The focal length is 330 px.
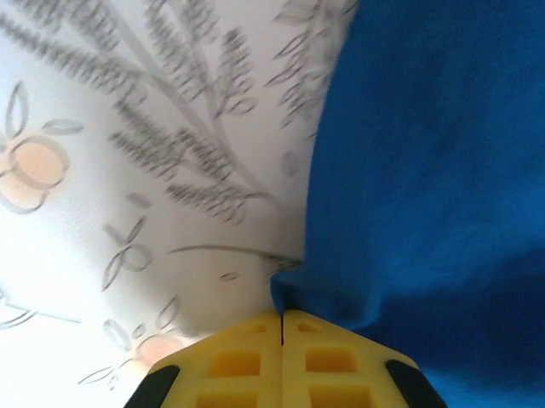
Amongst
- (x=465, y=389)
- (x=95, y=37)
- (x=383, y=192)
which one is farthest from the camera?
(x=465, y=389)

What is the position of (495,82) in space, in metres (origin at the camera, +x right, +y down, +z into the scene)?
(0.054, -0.030, 0.080)

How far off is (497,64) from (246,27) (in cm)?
6.0

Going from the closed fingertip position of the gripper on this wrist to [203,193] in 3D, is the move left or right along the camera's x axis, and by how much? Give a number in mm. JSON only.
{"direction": "left", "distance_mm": 19}

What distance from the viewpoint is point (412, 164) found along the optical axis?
0.278 feet

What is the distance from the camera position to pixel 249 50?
0.07 metres

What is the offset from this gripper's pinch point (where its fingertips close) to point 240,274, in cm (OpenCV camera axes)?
(-1.1, -1.5, -0.5)

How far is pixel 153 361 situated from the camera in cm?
9.3

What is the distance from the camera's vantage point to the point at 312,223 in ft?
0.28

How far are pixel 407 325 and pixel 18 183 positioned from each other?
110mm

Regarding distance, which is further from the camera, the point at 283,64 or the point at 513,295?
the point at 513,295

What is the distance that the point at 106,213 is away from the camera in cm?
7.6

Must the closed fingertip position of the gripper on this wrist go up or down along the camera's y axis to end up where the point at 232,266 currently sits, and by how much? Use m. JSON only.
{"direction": "up", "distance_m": 0.018}

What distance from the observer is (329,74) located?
76 millimetres

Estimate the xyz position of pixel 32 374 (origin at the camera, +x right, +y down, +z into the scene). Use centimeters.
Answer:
(-6.4, 4.5, 8.6)

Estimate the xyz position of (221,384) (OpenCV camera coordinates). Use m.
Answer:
(-0.010, 0.032, 0.059)

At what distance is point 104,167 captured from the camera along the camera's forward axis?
0.07m

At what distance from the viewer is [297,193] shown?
0.276 feet

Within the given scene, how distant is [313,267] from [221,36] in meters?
0.06

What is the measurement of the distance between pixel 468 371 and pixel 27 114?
0.14m

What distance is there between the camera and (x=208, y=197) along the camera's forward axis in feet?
0.26

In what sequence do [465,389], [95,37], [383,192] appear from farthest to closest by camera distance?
[465,389] → [383,192] → [95,37]

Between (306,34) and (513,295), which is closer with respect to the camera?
(306,34)

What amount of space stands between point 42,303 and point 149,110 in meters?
0.06

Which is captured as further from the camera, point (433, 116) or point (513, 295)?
point (513, 295)

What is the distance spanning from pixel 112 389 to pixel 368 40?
113 millimetres

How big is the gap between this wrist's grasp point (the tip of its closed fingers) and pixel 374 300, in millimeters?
28
